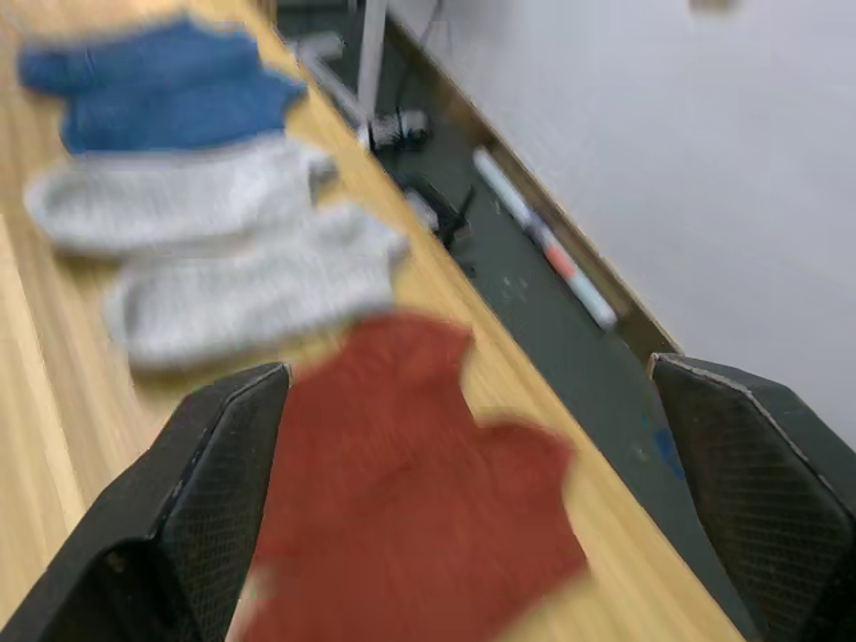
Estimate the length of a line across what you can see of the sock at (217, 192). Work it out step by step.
Real span ~ 18.4 cm
Endpoints: (31, 214), (323, 180)
Apparent span = sqrt((323 - 31)**2 + (214 - 180)**2) = 294 px
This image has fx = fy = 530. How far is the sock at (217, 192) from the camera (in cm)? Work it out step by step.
Distance from the camera = focal length * real span / apparent span = 530 * 18.4 / 294 = 33.2 cm
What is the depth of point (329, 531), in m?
0.24
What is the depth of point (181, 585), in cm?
6.1
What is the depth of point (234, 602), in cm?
7.5
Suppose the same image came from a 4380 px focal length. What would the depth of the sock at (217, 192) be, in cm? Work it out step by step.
Distance from the camera = focal length * real span / apparent span = 4380 * 18.4 / 294 = 274.1 cm
